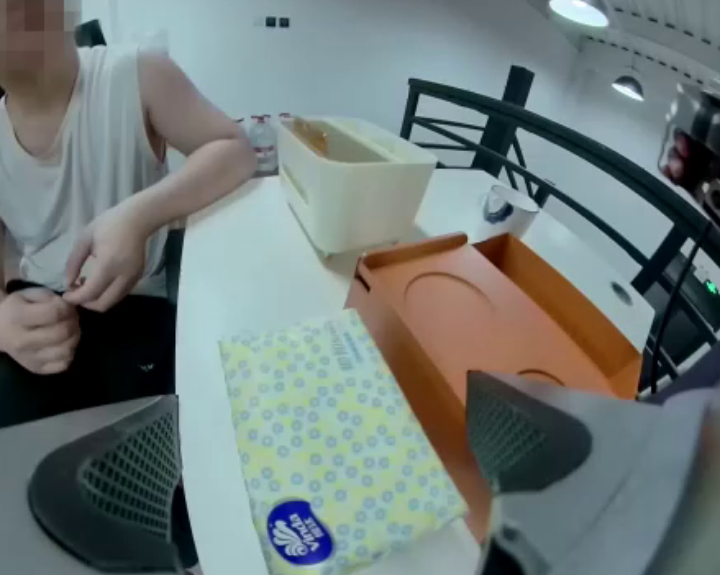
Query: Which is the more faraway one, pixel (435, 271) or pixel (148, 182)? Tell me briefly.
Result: Pixel (148, 182).
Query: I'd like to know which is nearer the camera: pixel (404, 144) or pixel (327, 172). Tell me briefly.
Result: Looks like pixel (327, 172).
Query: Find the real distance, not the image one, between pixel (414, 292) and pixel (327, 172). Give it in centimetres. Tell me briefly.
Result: Around 12.9 centimeters.
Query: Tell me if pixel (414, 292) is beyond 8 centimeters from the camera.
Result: Yes.
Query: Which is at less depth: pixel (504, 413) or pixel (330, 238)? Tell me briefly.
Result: pixel (504, 413)
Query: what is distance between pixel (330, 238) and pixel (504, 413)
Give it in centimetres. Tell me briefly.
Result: Looks like 22.1 centimeters.
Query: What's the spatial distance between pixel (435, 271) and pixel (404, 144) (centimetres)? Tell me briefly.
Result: About 19.1 centimeters.
